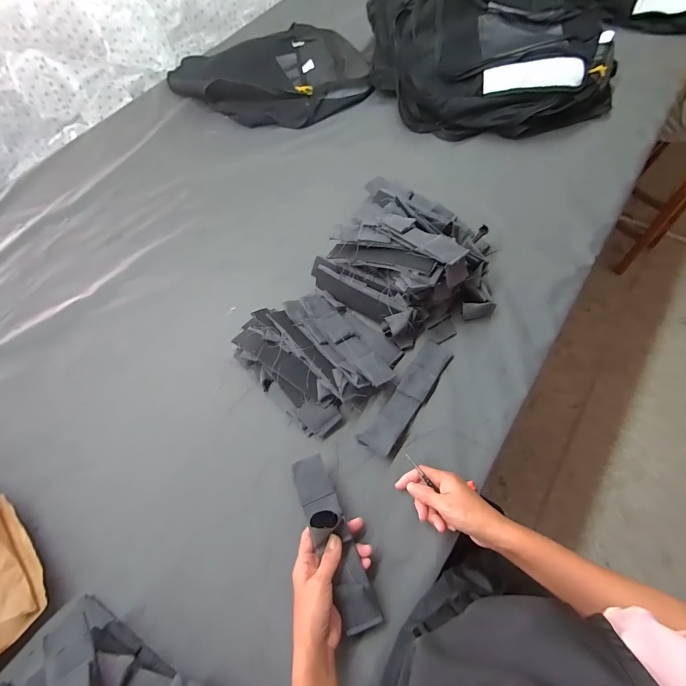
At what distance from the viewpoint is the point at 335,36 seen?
1.074 meters

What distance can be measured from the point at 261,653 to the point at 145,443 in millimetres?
339

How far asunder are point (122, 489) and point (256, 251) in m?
0.483

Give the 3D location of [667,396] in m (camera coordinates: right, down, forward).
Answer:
(1.169, 0.194, 1.259)

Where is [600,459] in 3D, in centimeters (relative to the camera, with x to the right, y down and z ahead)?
(90.3, 41.0, 122.7)

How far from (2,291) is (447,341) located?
0.864 m

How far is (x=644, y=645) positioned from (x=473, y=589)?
234mm

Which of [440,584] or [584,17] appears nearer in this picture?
[440,584]

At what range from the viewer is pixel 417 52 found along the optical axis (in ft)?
2.798

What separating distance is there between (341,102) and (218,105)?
331mm

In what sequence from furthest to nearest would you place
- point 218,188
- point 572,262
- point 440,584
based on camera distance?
1. point 218,188
2. point 572,262
3. point 440,584

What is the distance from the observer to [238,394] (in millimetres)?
572

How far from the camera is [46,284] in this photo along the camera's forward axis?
0.700 meters

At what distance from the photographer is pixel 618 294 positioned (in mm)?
1450

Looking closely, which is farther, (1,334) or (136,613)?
(1,334)

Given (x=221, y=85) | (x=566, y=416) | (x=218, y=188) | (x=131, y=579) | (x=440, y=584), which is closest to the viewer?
(x=440, y=584)

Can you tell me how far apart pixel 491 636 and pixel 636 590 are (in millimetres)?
171

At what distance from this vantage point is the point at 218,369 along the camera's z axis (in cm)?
58.9

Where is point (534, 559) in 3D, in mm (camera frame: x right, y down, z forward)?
(203, 230, 373)

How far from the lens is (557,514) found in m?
1.115

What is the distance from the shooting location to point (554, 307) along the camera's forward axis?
586 millimetres

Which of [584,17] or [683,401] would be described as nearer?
[584,17]

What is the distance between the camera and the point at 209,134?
0.899 m
